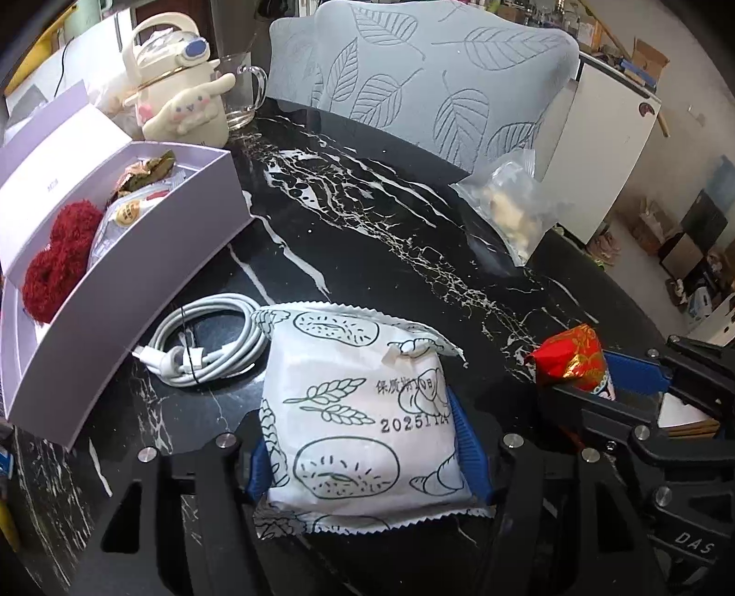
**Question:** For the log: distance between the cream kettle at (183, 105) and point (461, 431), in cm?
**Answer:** They're about 30.8 centimetres apart.

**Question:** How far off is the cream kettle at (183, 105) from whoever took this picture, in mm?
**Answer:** It's 171 millimetres away.

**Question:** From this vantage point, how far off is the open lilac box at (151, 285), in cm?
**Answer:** It's about 13.2 centimetres away.

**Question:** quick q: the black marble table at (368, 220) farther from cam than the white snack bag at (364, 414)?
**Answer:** yes

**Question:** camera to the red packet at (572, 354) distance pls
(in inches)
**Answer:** Depth: 3.4 inches.

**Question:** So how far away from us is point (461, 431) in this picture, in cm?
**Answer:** Roughly 8.1 centimetres.

